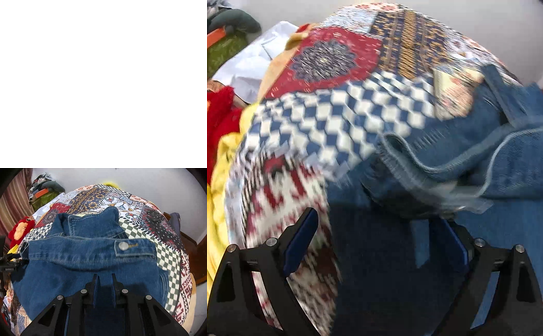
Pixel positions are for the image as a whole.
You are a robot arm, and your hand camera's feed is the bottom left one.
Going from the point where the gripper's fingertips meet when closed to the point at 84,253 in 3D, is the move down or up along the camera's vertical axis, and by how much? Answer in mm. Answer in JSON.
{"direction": "up", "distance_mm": 39}

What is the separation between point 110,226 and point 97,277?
9.7 cm

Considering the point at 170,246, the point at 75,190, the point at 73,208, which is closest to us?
the point at 170,246

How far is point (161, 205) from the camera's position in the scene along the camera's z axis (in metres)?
0.810

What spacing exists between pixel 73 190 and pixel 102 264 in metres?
0.595

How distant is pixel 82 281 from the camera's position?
0.122 m

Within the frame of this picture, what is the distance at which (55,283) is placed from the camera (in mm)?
118

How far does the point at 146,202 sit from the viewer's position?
346mm

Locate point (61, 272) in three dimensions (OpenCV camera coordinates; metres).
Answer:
(-0.077, 0.031, 0.127)

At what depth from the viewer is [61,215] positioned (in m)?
0.178

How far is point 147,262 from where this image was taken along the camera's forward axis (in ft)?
0.433

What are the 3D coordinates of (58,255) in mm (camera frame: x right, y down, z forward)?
(-84, 0, 129)

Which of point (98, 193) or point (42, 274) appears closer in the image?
point (42, 274)

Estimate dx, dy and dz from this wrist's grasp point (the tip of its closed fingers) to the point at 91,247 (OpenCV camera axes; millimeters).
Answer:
(-23, -51, 4)

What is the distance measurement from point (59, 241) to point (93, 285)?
110 millimetres

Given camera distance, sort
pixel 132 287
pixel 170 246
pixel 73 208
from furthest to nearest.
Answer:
pixel 73 208, pixel 170 246, pixel 132 287

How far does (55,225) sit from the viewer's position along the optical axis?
164 millimetres

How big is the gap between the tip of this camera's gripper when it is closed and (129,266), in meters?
0.045

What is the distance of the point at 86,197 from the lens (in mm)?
332

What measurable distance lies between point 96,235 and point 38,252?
13.1 centimetres

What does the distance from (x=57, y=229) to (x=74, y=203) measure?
286 mm

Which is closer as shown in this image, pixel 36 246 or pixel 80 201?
pixel 36 246

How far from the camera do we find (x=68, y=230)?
0.534ft

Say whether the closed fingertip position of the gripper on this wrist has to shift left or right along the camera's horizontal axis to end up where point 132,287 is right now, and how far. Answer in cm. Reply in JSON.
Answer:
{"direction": "right", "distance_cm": 4.6}

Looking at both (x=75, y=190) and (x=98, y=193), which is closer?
(x=98, y=193)

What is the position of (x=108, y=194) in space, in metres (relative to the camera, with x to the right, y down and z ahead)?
(0.021, -0.322, 0.333)

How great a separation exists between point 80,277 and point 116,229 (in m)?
0.109
